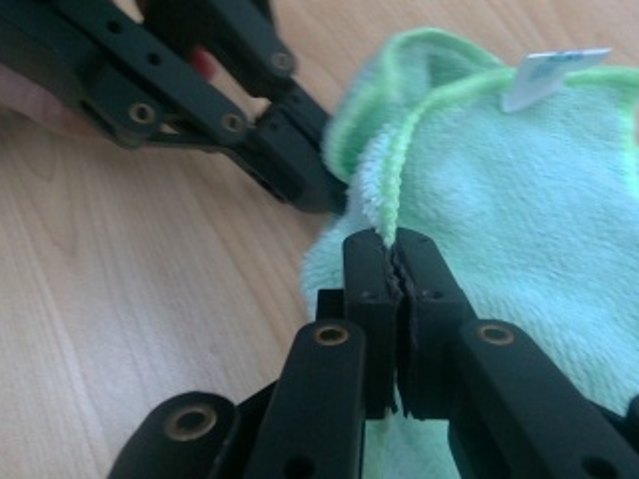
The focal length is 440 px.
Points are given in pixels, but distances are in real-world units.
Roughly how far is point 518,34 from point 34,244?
22.5 centimetres

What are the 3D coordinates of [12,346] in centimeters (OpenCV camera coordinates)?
(-11.6, 4.0, 17.1)

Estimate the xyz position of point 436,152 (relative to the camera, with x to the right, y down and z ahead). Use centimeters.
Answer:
(3.9, -2.9, 14.3)

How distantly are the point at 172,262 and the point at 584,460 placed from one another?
154 millimetres

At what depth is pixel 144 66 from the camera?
0.117 m

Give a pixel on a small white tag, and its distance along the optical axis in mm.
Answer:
(548, 70), 131 mm

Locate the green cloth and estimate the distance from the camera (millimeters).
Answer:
(544, 218), 129 millimeters

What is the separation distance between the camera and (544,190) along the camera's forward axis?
13.3cm

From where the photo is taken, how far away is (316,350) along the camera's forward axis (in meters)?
0.066

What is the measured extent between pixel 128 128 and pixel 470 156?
105mm

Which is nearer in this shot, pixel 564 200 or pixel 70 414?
pixel 564 200

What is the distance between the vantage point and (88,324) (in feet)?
0.554

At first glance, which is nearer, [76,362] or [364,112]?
[364,112]

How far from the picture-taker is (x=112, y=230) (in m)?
0.182

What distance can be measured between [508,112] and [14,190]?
0.207 m

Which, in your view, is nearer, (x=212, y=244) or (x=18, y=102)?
(x=18, y=102)

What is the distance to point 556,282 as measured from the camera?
0.125 m

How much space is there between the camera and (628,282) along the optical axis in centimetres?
11.7

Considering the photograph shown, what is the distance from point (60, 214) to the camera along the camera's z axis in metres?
0.189
